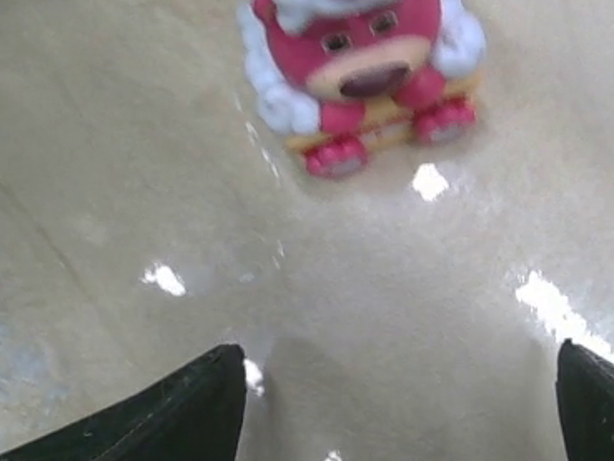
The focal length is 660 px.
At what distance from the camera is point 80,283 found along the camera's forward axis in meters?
0.18

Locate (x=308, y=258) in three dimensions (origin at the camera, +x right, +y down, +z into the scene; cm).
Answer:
(0.1, 0.7, 17.2)

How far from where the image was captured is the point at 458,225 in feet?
0.54

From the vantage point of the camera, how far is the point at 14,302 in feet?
0.61

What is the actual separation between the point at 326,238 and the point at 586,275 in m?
0.07

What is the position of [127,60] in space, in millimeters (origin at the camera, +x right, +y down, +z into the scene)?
(-48, -46, 190)

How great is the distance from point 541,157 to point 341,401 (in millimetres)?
81

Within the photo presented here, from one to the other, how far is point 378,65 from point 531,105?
0.06 m

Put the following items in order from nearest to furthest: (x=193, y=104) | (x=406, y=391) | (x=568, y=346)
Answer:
(x=568, y=346) < (x=406, y=391) < (x=193, y=104)

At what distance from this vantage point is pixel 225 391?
0.446 ft

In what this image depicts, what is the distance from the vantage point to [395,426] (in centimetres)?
16.1

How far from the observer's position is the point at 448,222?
0.17 meters

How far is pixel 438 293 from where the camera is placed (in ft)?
0.54

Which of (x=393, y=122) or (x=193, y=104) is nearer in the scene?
(x=393, y=122)

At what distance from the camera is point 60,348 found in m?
0.18

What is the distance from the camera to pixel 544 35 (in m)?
0.17

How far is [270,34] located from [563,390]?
0.315ft

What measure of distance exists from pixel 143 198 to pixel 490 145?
93 mm

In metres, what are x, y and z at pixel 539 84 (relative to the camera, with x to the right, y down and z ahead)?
(0.061, -0.038, 0.167)

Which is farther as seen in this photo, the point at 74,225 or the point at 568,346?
the point at 74,225

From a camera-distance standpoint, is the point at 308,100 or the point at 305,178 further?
the point at 305,178

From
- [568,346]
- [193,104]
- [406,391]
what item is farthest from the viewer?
[193,104]

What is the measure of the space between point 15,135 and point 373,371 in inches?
4.59
